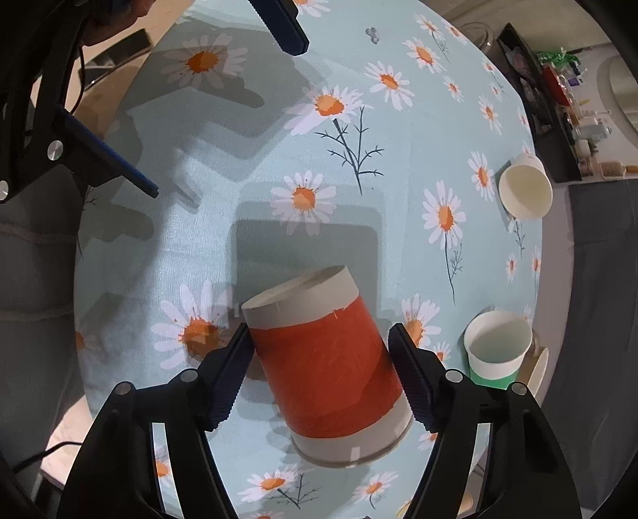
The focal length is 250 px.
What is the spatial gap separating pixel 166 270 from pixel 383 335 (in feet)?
0.498

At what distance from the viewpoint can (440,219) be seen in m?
0.190

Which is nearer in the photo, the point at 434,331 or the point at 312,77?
the point at 312,77

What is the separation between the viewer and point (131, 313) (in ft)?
0.359

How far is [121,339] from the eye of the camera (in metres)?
0.107

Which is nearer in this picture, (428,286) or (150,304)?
(150,304)

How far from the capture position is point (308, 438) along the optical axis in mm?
96

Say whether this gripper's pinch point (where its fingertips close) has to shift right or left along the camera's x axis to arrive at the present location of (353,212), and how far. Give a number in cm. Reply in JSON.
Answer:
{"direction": "right", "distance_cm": 2.3}

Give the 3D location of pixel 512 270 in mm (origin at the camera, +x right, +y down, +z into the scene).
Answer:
(261, 7, 253)

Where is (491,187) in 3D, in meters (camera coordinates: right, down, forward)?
(0.205, -0.092, 0.225)

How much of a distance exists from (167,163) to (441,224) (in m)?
0.208

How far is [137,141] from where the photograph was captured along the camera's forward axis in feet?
0.338

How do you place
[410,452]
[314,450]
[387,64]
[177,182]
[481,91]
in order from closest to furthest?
[314,450] → [177,182] → [387,64] → [410,452] → [481,91]

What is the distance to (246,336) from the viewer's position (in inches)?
4.22

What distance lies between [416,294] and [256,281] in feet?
0.399

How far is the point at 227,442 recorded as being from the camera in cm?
13.2

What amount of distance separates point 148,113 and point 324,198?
130 mm

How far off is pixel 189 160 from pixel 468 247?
24.1 centimetres

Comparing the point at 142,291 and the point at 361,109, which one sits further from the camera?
the point at 361,109

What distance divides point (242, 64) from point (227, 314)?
167mm

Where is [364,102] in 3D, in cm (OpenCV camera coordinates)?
(3.6, -12.6, 15.7)

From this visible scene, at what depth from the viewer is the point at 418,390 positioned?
0.078m

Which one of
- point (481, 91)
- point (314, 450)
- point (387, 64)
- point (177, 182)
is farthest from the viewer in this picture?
point (481, 91)

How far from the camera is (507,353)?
0.593ft

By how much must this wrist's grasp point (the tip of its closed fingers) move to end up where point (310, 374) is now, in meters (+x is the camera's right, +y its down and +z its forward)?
(-0.004, 0.007, -0.037)

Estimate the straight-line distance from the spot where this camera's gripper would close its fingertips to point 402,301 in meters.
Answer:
0.079

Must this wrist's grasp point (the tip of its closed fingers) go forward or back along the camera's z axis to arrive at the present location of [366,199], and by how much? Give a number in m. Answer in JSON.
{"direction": "forward", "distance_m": 0.031}
